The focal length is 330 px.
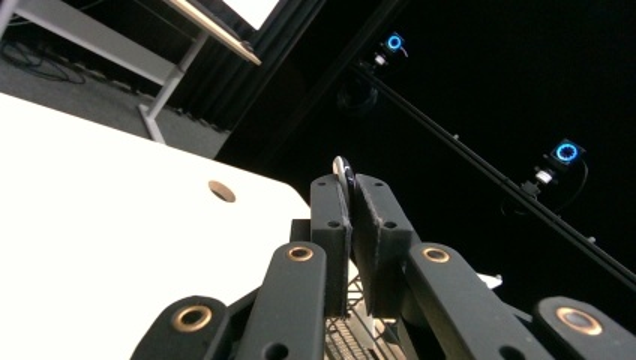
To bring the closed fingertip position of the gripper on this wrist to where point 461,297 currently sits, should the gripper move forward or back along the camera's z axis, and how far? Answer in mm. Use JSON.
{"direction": "back", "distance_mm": 57}

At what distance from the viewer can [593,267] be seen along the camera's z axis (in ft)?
3.303

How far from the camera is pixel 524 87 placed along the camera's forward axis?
4.012ft

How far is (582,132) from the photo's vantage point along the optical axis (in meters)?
1.095

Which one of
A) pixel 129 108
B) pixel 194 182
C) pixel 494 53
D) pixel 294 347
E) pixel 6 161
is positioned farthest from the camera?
pixel 129 108

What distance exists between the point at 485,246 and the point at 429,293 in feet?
4.253

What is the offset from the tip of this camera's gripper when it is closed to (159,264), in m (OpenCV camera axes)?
(-0.156, 0.071, 0.187)

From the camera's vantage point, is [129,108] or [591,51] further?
[129,108]

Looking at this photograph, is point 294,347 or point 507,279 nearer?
point 294,347

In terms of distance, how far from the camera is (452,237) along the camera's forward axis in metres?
1.258

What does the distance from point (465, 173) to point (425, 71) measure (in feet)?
1.679

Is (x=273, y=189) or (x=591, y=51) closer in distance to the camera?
(x=273, y=189)

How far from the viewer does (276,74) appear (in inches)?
59.63

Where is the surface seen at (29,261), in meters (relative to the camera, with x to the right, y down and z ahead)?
(-0.201, 0.057, 0.225)

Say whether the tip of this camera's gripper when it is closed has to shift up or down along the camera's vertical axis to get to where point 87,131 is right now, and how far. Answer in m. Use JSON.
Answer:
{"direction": "up", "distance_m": 0.066}

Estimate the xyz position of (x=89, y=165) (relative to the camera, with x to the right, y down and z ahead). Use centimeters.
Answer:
(-24.1, -1.5, 34.1)

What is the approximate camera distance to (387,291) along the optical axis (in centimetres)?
7.9

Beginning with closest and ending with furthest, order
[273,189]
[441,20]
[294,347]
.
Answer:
[294,347]
[273,189]
[441,20]

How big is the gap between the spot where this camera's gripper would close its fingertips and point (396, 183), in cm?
135.5

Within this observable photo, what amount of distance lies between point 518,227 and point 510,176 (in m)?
0.186

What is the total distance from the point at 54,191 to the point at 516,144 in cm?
133.8

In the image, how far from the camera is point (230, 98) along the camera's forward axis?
2520 millimetres

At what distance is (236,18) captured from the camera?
1995mm

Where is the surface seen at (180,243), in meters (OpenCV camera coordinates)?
(-0.145, 0.067, 0.343)

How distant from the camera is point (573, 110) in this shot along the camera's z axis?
3.679ft

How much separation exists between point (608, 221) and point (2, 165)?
4.585ft

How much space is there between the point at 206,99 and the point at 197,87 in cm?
11.7
